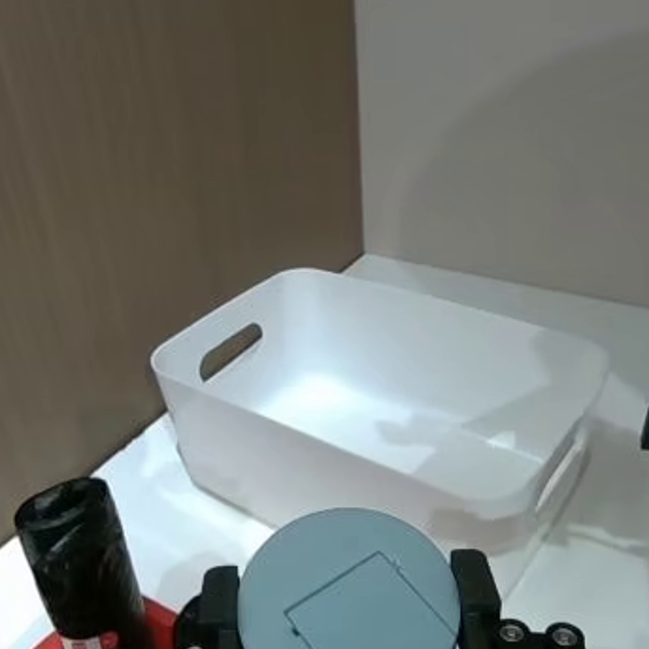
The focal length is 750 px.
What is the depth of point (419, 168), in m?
0.859
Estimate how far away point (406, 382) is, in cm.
66.0
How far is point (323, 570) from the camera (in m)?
0.172
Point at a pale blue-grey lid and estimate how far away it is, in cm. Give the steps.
Location: (346, 610)
Endpoints: (240, 632), (459, 617)
Size in the image = sqrt((459 - 240)**2 + (632 - 617)**2) = 220 px
True size ~ 4.8 cm
Depth = focal length * true size / size in the image = 750 * 4.8 / 220 = 16.4 cm
